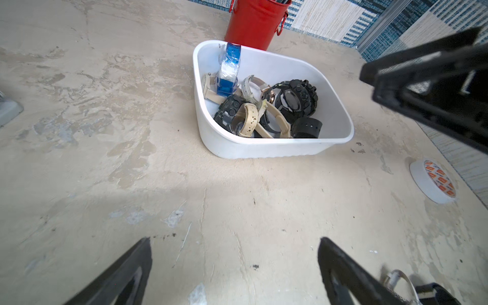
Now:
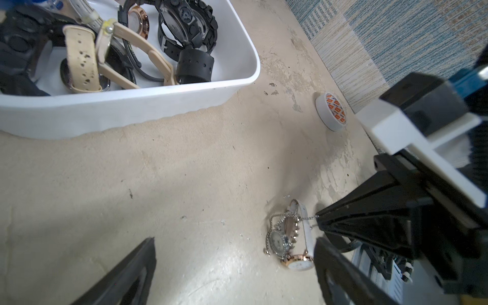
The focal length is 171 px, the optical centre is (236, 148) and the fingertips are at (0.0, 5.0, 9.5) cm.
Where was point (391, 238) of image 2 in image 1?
out of view
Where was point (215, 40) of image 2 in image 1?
[315, 108]
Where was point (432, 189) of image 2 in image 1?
out of view
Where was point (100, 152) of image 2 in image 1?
[241, 170]
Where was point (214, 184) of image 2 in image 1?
[306, 214]
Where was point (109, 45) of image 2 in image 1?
[262, 113]
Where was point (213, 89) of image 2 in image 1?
[319, 143]
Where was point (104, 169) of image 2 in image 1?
[242, 181]
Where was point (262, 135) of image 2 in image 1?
[348, 186]
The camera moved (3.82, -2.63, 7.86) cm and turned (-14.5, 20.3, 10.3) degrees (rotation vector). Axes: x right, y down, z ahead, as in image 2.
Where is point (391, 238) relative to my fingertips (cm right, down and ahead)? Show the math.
Match in image 1: out of view, so can't triangulate
Estimated depth ≈ 16.6 cm
Right of the camera ≈ 15.2 cm
Down from the camera ≈ 8.3 cm
From the fingertips = (right, down, depth) − fingertips = (15.2, 8.3, 16.6) − (0.0, 5.0, 9.5) = (15.2, 3.3, 7.1) cm
Between the fingers? no
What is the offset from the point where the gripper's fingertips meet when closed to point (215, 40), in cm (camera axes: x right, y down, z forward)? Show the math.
Match in image 1: (315, 108)
Lens distortion: small
Corrected for the turn = (315, 108) rotated by (14.5, -20.3, -10.3) degrees = (242, 55)
Parallax in x = 242 − 215 = 27 px
Pixels from centre = 242 − 236 = 6 px
Depth = (focal length × move right − pixels from centre × move ahead) ÷ parallax = (171 × 3.82 − 6 × 7.86) ÷ 27 = (653.22 − 47.16) ÷ 27 = 606.06 ÷ 27 = 22.4 cm
Right of the camera ≈ -2.6 cm
Down from the camera ≈ -13.2 cm
From the fingertips = (right, down, depth) − fingertips = (-2.6, -13.2, 22.4) − (0.0, 5.0, 9.5) = (-2.6, -18.2, 12.9) cm
Between the fingers? no
